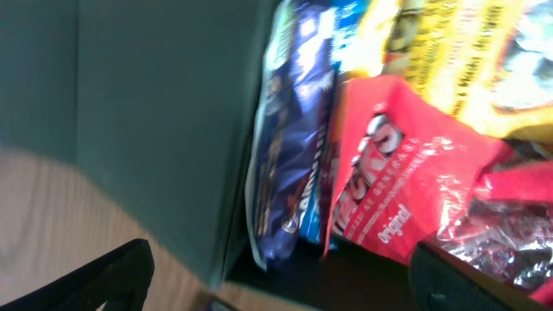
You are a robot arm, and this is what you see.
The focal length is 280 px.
**In the wrist view, how should the gripper be shifted to sit in line with the packet located at <298, 72>? Answer in a sentence.**
For the TCP to aim directly at the packet located at <298, 72>, the required in-plane correction is 0.4in to the right and 2.0in up.

**Along the approach direction, how far is the packet located at <298, 72> past the fingertips? Answer in a sentence.**
Projected onto the approach axis, the distance from the fingertips to the packet located at <298, 72> comes to 2.1in.

